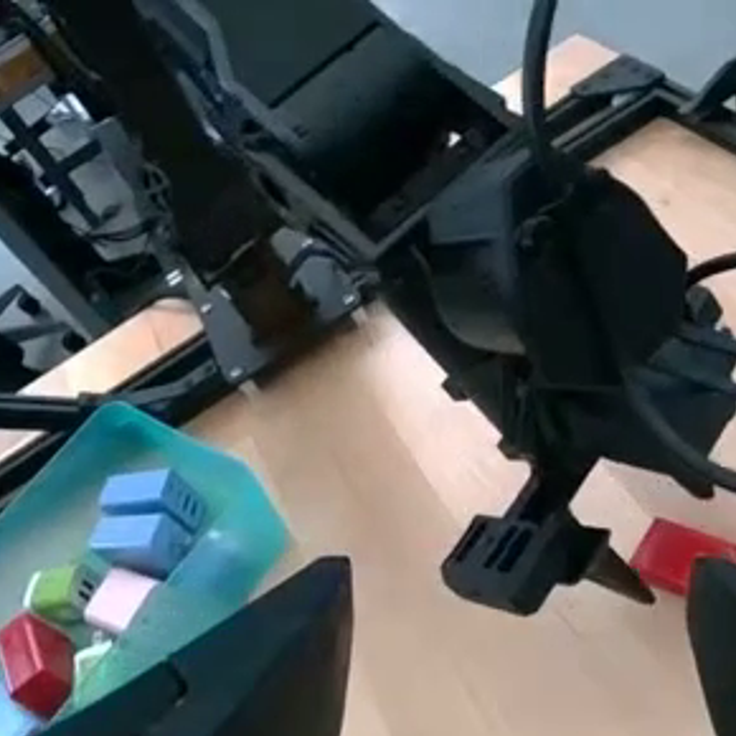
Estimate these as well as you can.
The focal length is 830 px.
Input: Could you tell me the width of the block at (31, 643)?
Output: 4.2cm
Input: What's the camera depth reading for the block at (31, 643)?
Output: 52.4cm
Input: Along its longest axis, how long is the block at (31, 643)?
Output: 6.3cm
